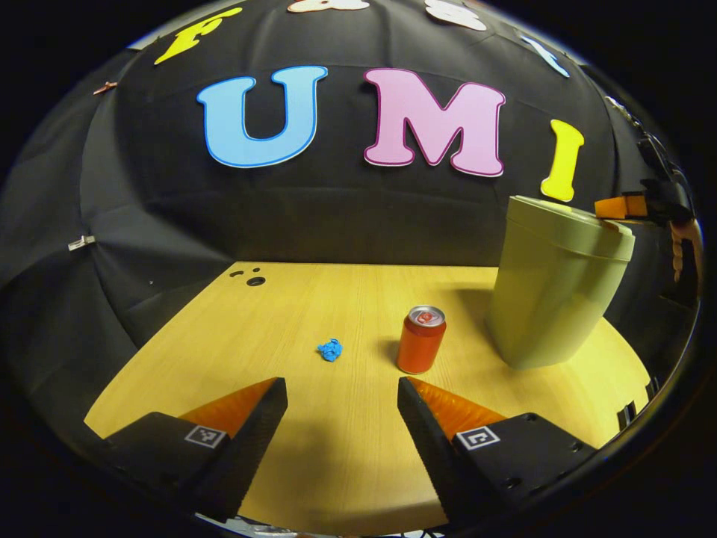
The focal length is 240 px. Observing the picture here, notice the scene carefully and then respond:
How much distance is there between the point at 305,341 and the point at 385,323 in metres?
0.162

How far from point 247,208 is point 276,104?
328mm

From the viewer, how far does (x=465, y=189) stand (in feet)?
1.805

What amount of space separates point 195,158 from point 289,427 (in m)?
0.708

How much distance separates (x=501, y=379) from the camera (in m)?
0.308

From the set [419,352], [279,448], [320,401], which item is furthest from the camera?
[419,352]

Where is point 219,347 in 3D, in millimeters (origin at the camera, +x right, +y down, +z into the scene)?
(-254, 164, 363)

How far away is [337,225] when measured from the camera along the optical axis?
62.5 centimetres

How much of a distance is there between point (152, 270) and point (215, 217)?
302 mm

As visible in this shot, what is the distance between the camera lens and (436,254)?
674 mm

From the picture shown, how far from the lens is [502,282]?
40.8 centimetres

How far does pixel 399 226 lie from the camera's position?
0.626 m

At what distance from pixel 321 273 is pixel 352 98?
1.757ft

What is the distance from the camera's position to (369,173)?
53.8 centimetres

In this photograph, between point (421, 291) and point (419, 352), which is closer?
point (419, 352)

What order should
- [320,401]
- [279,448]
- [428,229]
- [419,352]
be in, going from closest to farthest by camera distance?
[279,448]
[320,401]
[419,352]
[428,229]

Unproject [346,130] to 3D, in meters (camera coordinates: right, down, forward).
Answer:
(-0.023, -0.368, 0.472)

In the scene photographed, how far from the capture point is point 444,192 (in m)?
0.560

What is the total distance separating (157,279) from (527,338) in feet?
3.189

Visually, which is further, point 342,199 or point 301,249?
point 301,249

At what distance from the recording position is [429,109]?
1.401ft

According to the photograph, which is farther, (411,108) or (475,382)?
(411,108)

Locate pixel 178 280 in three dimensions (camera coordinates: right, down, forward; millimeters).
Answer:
(-591, 38, 628)
